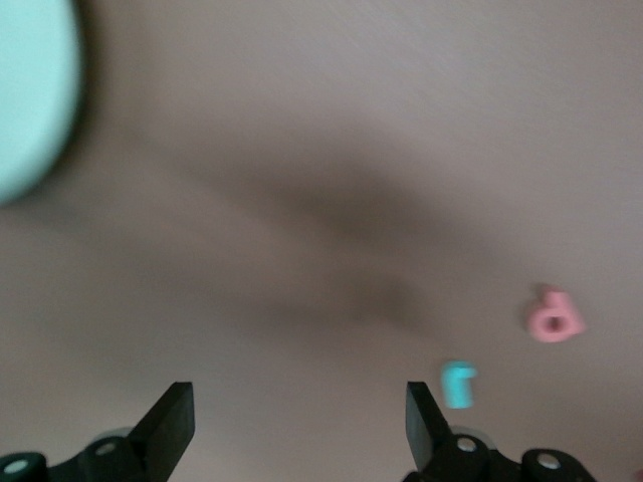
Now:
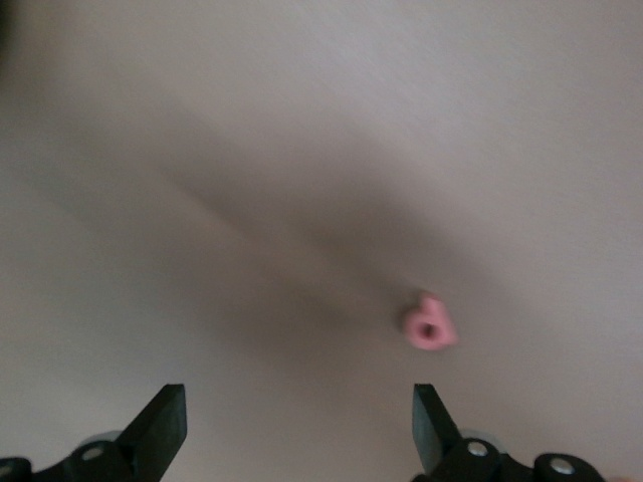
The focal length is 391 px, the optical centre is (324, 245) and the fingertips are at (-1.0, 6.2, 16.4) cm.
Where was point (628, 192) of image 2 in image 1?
out of view
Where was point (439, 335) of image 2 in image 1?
[566, 327]
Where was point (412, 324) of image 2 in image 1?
[536, 319]
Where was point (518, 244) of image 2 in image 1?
out of view
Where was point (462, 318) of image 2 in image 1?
[588, 306]
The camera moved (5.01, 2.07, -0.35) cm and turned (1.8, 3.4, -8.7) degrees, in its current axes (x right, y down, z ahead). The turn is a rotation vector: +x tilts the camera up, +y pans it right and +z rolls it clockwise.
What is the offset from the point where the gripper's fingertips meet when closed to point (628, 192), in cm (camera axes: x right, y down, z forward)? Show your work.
Same point in image 1: out of view, so can't triangulate
Depth ≈ 20.9 cm
Right of the camera ≈ 16.5 cm
Down from the camera ≈ -2.9 cm
From the fingertips = (right, down, depth) − fingertips = (16.5, -2.9, 20.9) − (-1.0, 6.2, 16.4) = (17.5, -9.1, 4.5) cm
Between the fingers? no
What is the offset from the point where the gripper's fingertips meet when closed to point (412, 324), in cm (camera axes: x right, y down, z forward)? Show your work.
Same point in image 1: (536, 319)
Lens distortion: small
Without the rotation = (536, 319) rotated by (-1.8, -3.4, 8.7) degrees = (494, 358)
Parallax in x = 494 − 412 = 82 px
Pixels from centre = 494 − 324 = 170 px
Depth = (focal length × move right − pixels from centre × move ahead) ÷ parallax = (391 × 5.01 − 170 × (-0.35)) ÷ 82 = (1958.91 − (-59.5)) ÷ 82 = 2018.41 ÷ 82 = 24.6 cm
Right of the camera = (x − centre x) × depth ÷ focal length = (412 − 324) × 24.6 ÷ 391 = 5.5 cm
Down from the camera = (y − centre y) × depth ÷ focal length = (324 − 245) × 24.6 ÷ 391 = 5.0 cm
From the fingertips = (right, down, depth) − fingertips = (5.5, 5.0, 24.6) − (-1.0, 6.2, 16.4) = (6.5, -1.2, 8.2) cm
Between the fingers? no
